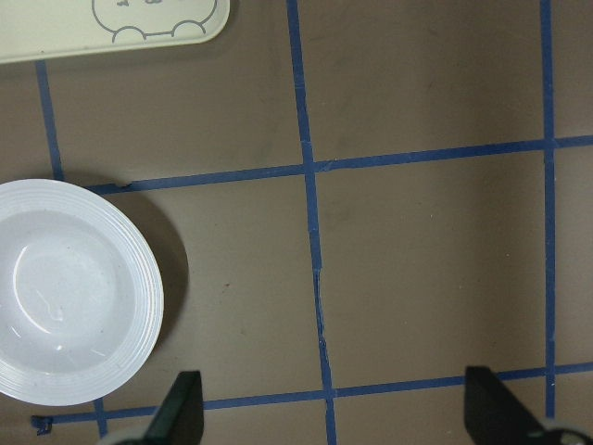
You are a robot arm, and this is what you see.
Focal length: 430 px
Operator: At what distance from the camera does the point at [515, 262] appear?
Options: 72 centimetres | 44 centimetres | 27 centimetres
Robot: 44 centimetres
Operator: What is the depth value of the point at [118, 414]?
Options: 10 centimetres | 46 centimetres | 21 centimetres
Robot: 46 centimetres
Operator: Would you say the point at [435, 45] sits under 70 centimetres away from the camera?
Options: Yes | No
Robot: Yes
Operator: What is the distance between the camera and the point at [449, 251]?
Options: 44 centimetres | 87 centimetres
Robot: 44 centimetres
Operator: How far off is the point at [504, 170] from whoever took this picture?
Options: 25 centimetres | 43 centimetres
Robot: 43 centimetres
